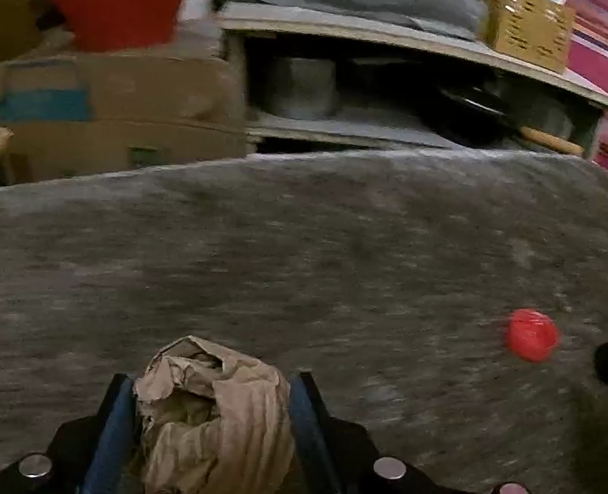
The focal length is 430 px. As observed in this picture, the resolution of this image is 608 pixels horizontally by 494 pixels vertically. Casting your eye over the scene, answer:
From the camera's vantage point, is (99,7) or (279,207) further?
(99,7)

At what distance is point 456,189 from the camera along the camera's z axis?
12.84 inches

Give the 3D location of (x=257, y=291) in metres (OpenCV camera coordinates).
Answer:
(-0.024, 0.022, 0.220)

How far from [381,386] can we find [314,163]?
6.90 inches

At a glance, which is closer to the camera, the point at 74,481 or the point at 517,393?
the point at 74,481

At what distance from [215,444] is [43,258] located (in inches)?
6.55

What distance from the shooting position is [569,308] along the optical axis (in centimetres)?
24.5

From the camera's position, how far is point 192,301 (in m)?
0.207

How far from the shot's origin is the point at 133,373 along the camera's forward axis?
0.169 meters

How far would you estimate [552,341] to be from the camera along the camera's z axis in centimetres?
21.0

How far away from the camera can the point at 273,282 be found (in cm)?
22.6

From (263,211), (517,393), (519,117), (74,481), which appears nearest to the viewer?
(74,481)

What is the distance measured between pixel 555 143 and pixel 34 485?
0.848 metres

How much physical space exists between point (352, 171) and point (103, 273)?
0.186m

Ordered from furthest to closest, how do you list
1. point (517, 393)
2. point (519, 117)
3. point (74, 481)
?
1. point (519, 117)
2. point (517, 393)
3. point (74, 481)

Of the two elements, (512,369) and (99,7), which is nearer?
(512,369)

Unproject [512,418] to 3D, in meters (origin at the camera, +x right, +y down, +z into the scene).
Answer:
(0.104, 0.078, 0.180)

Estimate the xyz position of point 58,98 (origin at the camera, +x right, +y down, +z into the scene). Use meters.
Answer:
(-0.331, -0.218, 0.513)

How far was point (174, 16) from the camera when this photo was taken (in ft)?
1.920

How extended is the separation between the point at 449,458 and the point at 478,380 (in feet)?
0.153

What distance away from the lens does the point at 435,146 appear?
0.792 metres

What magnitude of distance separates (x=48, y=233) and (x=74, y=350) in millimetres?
90

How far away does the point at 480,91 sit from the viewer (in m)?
0.790
